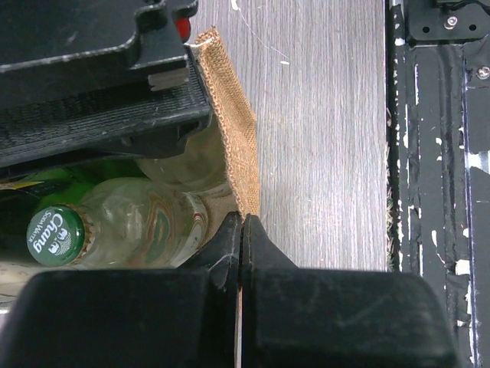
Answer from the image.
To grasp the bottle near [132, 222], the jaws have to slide left.
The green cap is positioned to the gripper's left.
